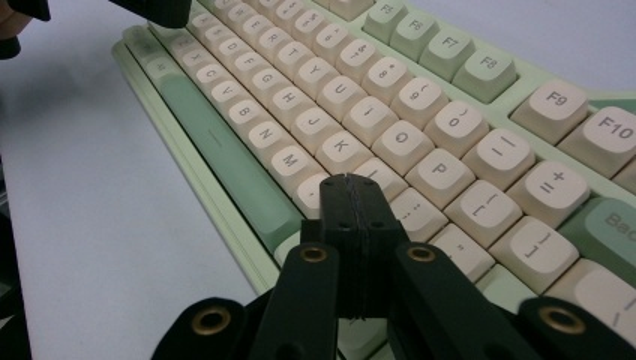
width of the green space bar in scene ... 1.7 centimeters
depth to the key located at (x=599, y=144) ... 10.3 centimeters
